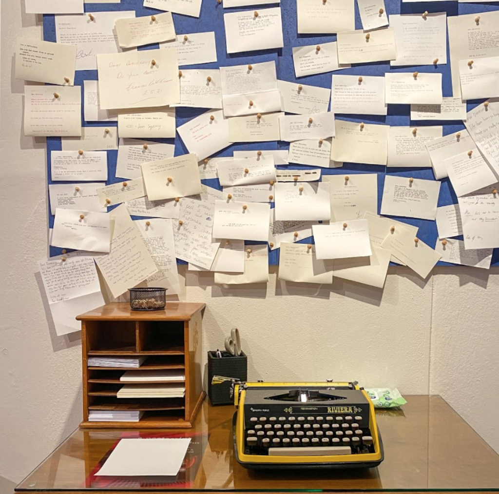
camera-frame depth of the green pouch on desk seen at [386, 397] The green pouch on desk seen at [386, 397] sits 214.4 cm from the camera.
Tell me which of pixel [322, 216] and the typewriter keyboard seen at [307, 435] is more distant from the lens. Of pixel [322, 216] and the typewriter keyboard seen at [307, 435], the camera is farther from pixel [322, 216].
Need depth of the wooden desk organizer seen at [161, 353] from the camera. Along the camera's viewing axis, the wooden desk organizer seen at [161, 353] is 201.3 cm out.
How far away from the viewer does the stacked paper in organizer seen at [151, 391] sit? In this image, the depth of the stacked paper in organizer seen at [151, 391] is roughly 201.9 cm.
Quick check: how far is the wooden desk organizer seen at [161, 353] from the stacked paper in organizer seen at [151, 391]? The straight-line distance between the wooden desk organizer seen at [161, 353] and the stacked paper in organizer seen at [151, 391] is 9.3 cm.
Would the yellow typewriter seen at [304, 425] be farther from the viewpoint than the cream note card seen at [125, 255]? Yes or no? no
